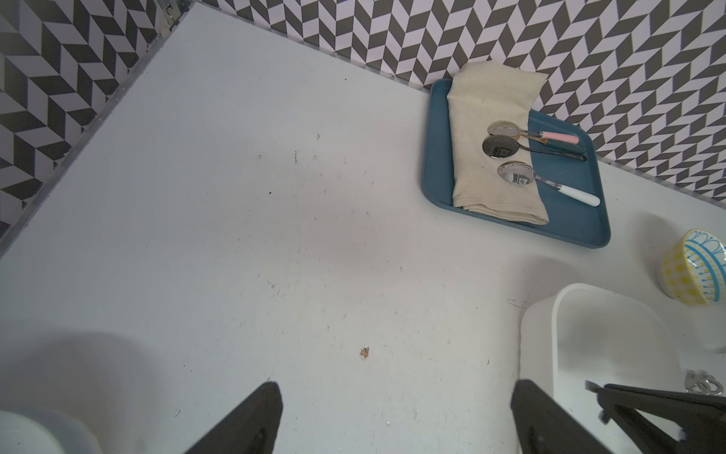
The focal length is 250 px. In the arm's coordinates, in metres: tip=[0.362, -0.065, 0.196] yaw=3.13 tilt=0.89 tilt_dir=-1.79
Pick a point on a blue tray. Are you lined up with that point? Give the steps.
Blue tray: pixel (578, 224)
Where the gripper would land if lowered straight down: (330, 359)
Error right in the picture ~ 0.375 m
Error up in the picture ~ 0.176 m
Picture right, in the arm's axes = (cos(yaw), sin(yaw)) = (cos(3.13), sin(3.13)) = (-1.000, 0.012)
Picture up, in the arm's axes = (-sin(yaw), cos(yaw)) = (-0.012, -1.000)
Move = error right * picture right + error up * picture up = 0.375 * (-1.000, 0.012) + 0.176 * (-0.012, -1.000) = (-0.377, -0.171) m
Goal = tip + move = (0.362, -0.065) + (-0.377, -0.171) = (-0.015, -0.236) m
Distance to move = sqrt((-0.377)**2 + (-0.171)**2) = 0.414 m
Lined up (within 0.02 m)? 0.414 >= 0.02, so no
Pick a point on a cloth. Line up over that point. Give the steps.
Cloth: pixel (495, 92)
Where the gripper would land if lowered straight down: (330, 359)
Error right in the picture ~ 0.233 m
Error up in the picture ~ 0.361 m
Picture right, in the arm's axes = (cos(yaw), sin(yaw)) = (cos(3.13), sin(3.13)) = (-1.000, 0.012)
Picture up, in the arm's axes = (-sin(yaw), cos(yaw)) = (-0.012, -1.000)
Move = error right * picture right + error up * picture up = 0.233 * (-1.000, 0.012) + 0.361 * (-0.012, -1.000) = (-0.237, -0.358) m
Goal = tip + move = (0.362, -0.065) + (-0.237, -0.358) = (0.125, -0.423) m
Distance to move = sqrt((-0.237)**2 + (-0.358)**2) = 0.429 m
Lined up to begin with (within 0.02 m)? 0.429 >= 0.02, so no
